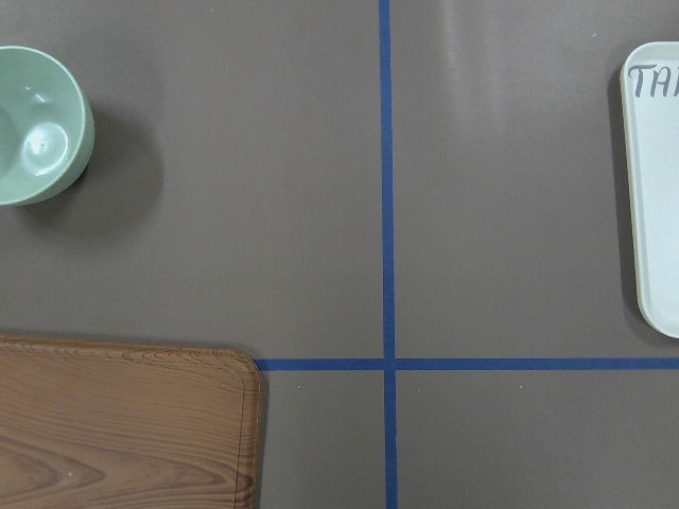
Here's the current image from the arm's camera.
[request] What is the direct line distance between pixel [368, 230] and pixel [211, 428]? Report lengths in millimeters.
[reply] approx 215 millimeters
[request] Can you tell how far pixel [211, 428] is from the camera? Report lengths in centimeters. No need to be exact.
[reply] The depth is 41 centimeters.
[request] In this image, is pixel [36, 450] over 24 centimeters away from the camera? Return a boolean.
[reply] True
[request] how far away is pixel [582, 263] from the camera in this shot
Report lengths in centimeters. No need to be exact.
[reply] 44 centimeters or so.
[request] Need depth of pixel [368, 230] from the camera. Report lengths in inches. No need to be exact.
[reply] 17 inches from the camera.
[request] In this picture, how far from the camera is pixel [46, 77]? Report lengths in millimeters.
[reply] That's 428 millimeters.
